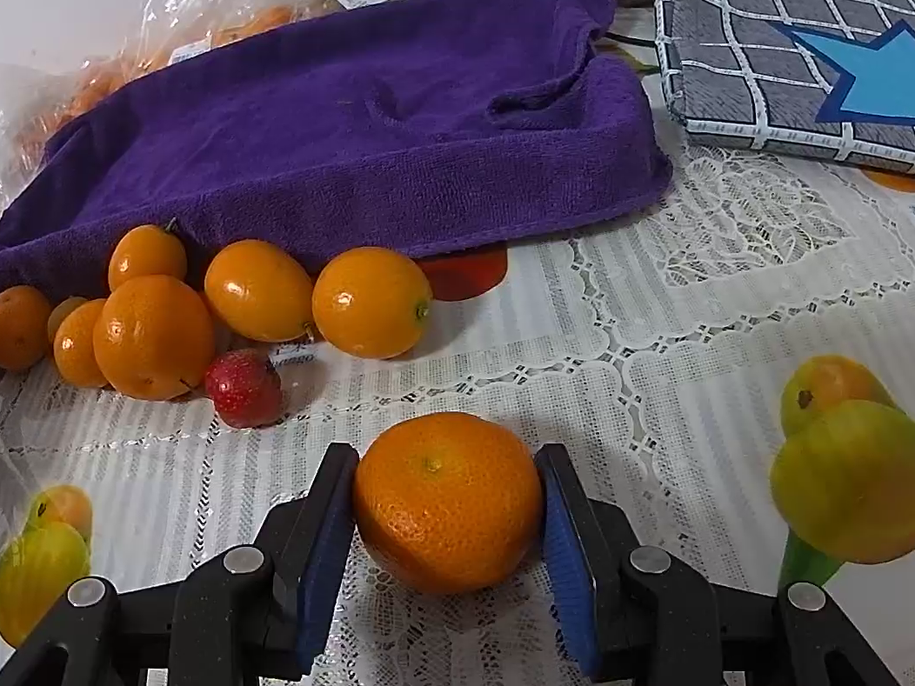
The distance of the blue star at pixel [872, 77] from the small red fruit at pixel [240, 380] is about 305 mm.
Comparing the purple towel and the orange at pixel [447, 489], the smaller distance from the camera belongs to the orange.
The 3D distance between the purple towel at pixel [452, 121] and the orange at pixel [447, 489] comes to 181 mm.
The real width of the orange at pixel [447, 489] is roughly 38 mm.
